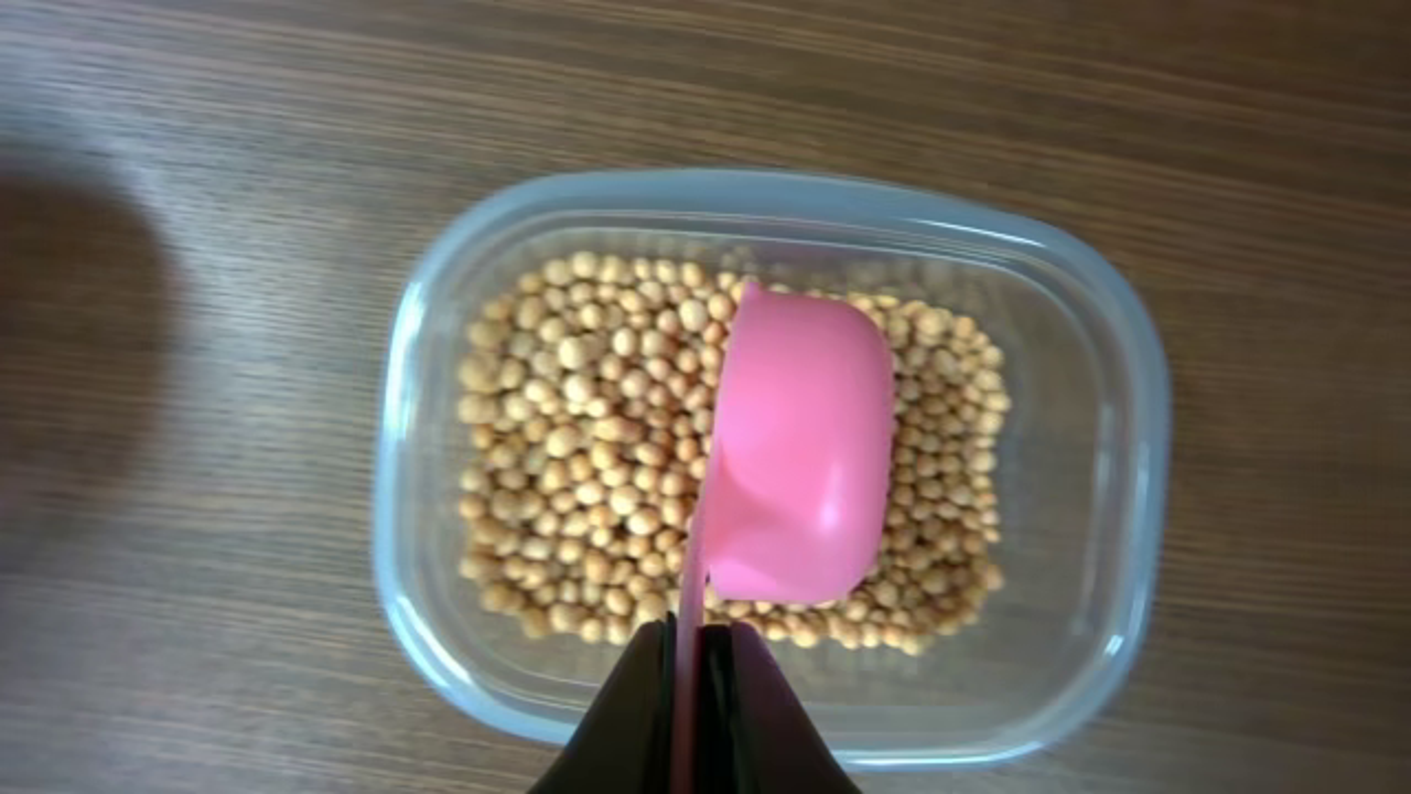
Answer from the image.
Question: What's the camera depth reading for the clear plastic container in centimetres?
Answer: 14.3

